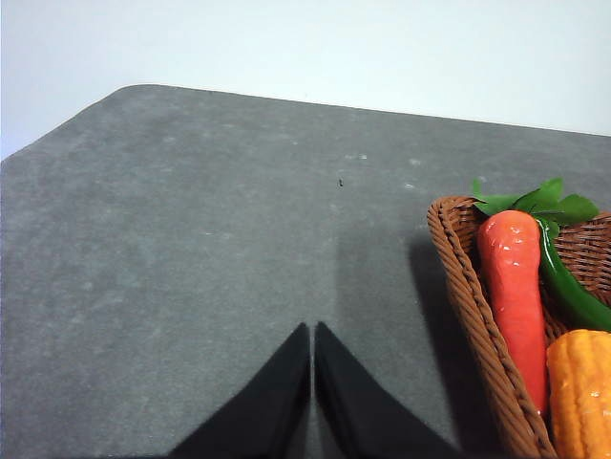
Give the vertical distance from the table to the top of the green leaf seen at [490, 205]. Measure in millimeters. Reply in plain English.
It reaches 73 mm.
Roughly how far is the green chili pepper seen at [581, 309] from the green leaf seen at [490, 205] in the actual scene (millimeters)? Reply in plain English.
About 92 mm.
